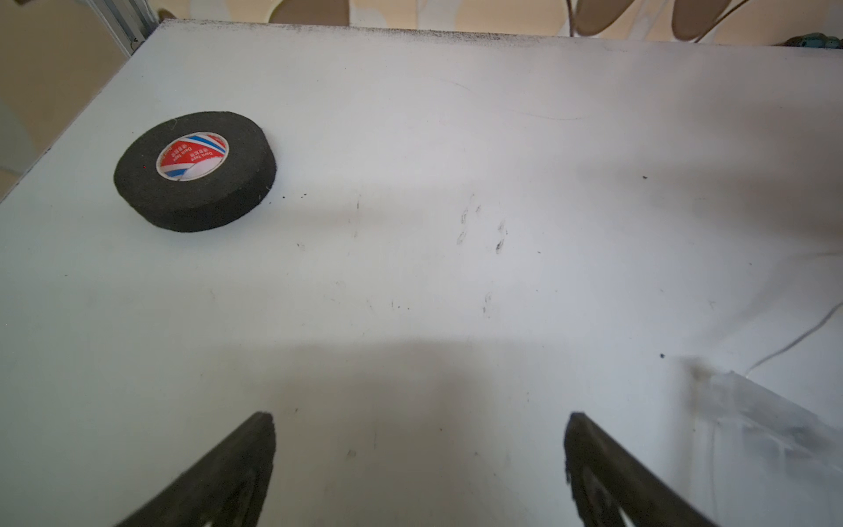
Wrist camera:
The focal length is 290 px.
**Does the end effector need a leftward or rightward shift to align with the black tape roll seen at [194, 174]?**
left

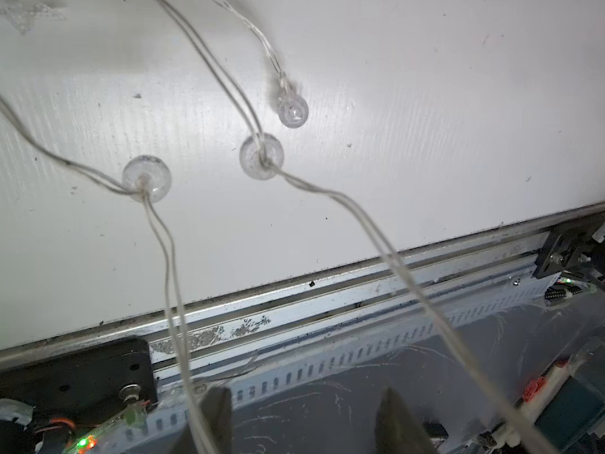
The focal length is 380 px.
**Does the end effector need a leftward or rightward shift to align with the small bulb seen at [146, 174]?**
left

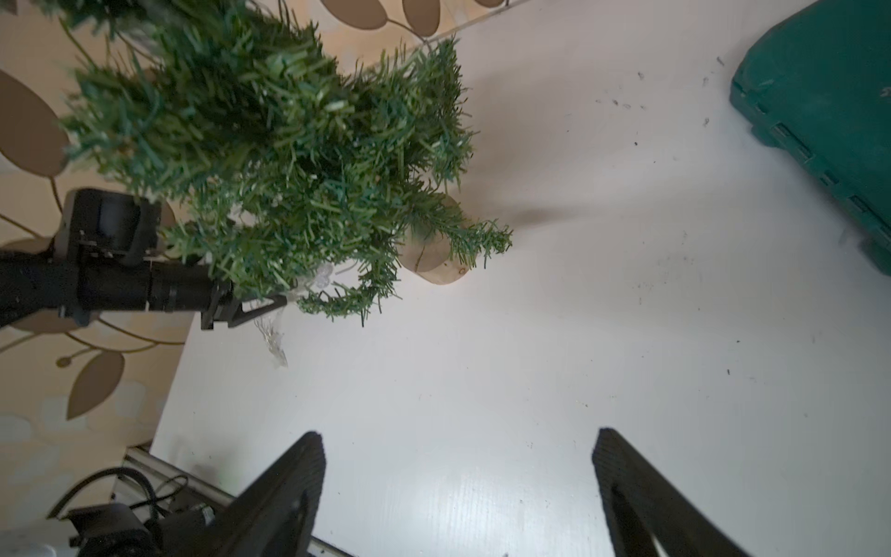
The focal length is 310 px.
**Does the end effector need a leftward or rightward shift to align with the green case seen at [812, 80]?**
right

